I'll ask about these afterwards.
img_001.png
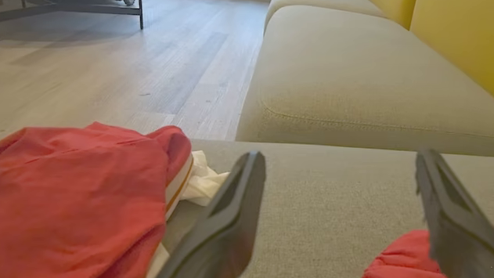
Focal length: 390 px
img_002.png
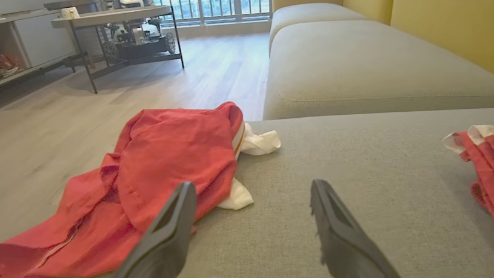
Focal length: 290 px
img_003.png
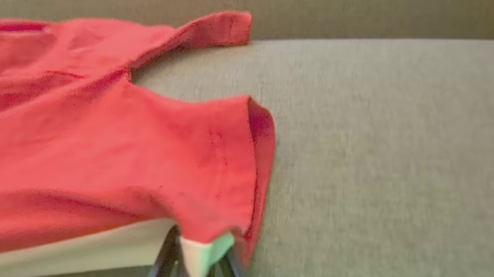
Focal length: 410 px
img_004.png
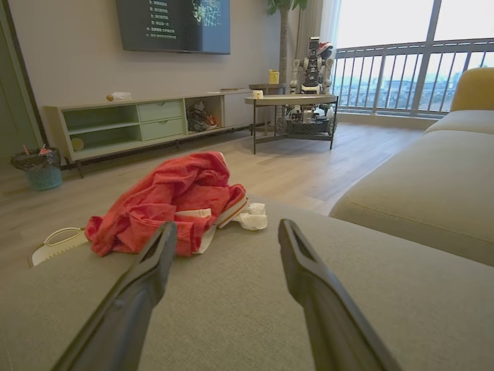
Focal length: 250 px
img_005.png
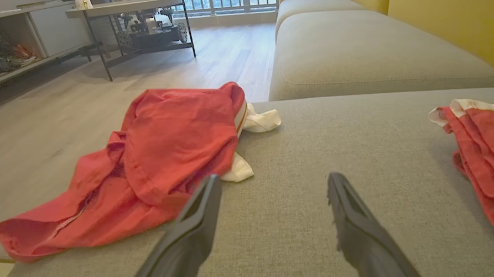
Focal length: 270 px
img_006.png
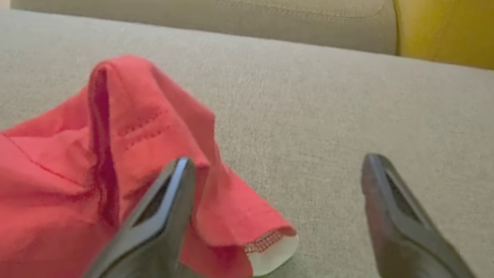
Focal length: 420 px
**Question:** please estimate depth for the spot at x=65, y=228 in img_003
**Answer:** 0.146 m

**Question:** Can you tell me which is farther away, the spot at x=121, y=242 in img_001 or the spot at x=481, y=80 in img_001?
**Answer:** The spot at x=481, y=80 in img_001

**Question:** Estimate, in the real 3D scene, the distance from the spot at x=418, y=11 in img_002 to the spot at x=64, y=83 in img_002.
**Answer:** 2.245 m

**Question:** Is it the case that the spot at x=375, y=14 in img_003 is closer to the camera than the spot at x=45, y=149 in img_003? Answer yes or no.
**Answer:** No

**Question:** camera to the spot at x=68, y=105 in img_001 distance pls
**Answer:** 1.345 m

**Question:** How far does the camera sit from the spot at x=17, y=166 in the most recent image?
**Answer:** 0.186 m

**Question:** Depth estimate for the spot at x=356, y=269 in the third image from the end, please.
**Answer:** 0.314 m

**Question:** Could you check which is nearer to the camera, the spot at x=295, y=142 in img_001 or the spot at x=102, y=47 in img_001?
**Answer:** The spot at x=295, y=142 in img_001

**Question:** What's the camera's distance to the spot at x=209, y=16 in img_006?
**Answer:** 0.558 m

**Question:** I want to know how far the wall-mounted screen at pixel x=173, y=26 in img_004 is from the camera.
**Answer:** 2.130 m

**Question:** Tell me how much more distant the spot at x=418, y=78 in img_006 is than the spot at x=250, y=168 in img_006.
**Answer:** 0.092 m

